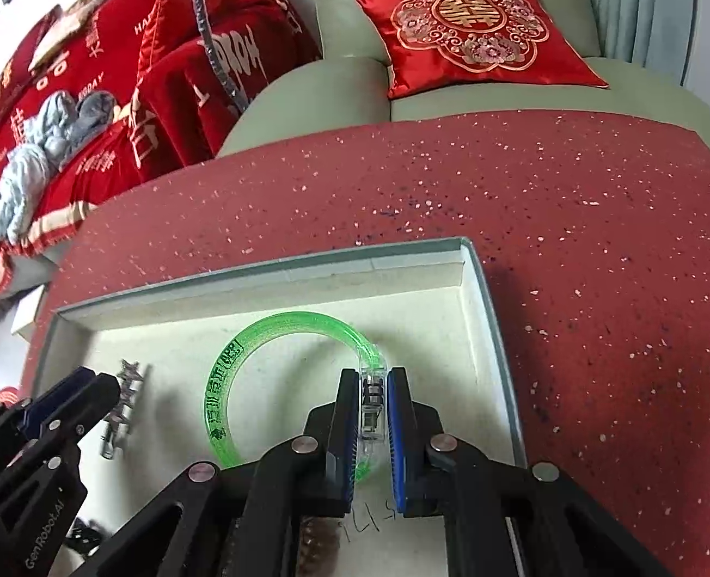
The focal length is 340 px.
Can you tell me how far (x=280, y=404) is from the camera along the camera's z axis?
0.481 ft

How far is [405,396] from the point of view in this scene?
0.331 feet

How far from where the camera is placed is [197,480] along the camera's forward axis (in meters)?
0.061

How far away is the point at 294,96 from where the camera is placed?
474 mm

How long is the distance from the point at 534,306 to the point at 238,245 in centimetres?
18.5

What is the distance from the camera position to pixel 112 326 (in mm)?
193

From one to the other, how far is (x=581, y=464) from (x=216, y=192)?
1.015ft

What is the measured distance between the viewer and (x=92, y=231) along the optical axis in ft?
0.978

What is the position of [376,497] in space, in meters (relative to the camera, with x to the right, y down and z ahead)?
(0.008, 0.083, 0.115)

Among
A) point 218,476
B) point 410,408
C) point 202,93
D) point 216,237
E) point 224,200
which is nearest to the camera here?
point 218,476

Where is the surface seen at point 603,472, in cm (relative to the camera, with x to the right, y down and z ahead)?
(10.7, 8.0, 9.9)

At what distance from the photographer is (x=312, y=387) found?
5.83 inches

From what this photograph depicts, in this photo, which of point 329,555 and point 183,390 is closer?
point 329,555

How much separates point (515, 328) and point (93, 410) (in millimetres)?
211

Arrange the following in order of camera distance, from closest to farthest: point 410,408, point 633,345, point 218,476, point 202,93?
point 218,476 → point 410,408 → point 633,345 → point 202,93

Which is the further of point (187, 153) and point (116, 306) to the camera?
point (187, 153)

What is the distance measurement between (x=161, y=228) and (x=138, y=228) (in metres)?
0.041

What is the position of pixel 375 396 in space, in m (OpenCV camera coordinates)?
(0.007, 0.039, 0.118)

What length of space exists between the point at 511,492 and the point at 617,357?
0.112m

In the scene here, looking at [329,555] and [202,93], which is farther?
[202,93]

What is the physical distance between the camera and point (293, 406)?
145mm

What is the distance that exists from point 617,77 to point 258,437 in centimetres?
82.7

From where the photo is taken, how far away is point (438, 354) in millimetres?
146
